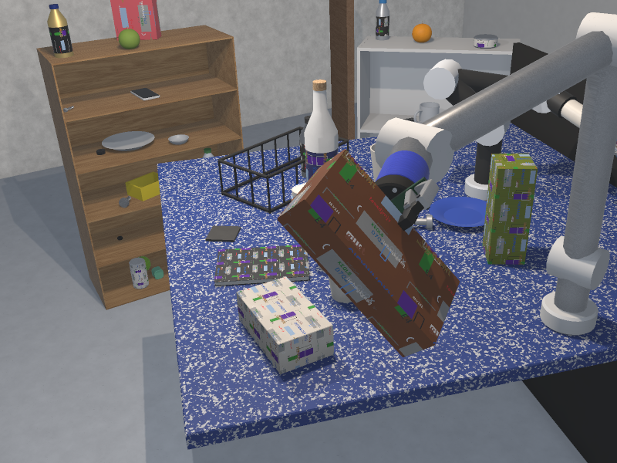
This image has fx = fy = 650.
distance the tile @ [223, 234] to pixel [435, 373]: 0.61 m.
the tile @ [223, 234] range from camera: 1.44 m.
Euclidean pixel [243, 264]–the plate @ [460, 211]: 0.52 m.
